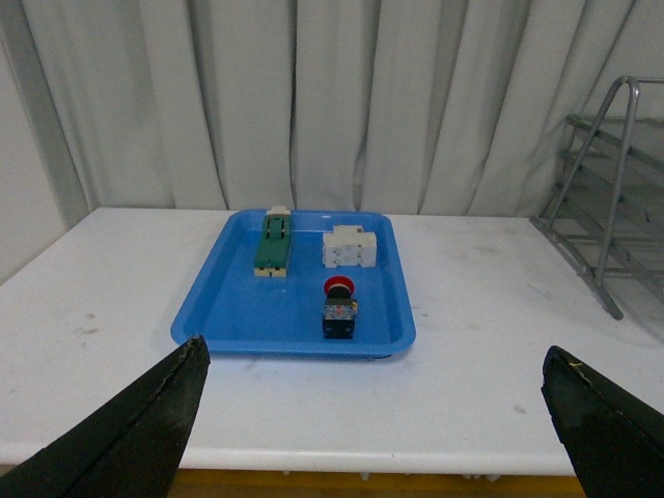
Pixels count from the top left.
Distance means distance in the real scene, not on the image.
Q: Give an estimate of the distance between pixel [206, 463] and pixel [129, 358]. A rough figure will do.
A: The distance is about 16 cm.
Q: Tell me the distance between the camera and pixel [129, 358]. A rough figure will do.
A: It's 44 cm away.
Q: When you look at this picture and think about how far things are from the camera, which would you say is nearer, pixel [643, 408] or pixel [259, 237]?
A: Pixel [643, 408] is closer to the camera.
